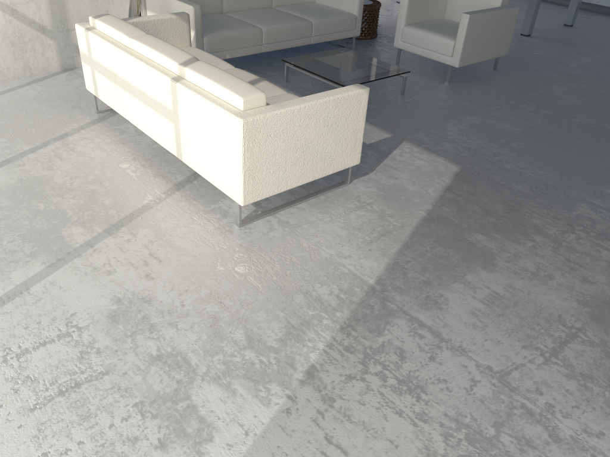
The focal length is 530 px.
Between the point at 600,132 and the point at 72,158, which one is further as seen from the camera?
the point at 600,132

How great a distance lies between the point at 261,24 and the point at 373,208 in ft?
8.20

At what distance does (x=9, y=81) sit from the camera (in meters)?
4.11

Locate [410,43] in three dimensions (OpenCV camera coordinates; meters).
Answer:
(0.96, -1.70, 4.84)

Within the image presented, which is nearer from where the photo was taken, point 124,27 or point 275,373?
point 275,373

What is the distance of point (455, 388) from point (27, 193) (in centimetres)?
232

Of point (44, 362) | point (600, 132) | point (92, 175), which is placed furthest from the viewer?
point (600, 132)

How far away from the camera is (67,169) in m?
3.01

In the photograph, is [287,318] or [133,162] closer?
[287,318]

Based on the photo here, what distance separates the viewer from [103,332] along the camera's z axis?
1998 mm

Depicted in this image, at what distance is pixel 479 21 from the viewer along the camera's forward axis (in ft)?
14.6

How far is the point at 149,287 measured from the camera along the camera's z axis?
2.22 metres

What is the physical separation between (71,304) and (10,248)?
0.53 m

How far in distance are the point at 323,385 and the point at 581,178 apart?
2.37m

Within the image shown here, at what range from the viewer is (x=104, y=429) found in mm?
1659

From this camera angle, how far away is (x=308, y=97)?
2529mm

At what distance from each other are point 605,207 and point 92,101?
3481 mm

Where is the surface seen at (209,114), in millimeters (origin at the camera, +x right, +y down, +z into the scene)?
(-443, -529, 2450)

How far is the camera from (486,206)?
2949mm

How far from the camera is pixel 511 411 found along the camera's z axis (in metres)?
1.81

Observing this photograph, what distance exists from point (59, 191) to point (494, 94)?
11.5ft

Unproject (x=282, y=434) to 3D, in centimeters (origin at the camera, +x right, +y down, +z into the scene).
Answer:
(-7, 66, 168)

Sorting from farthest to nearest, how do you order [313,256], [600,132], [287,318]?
[600,132], [313,256], [287,318]
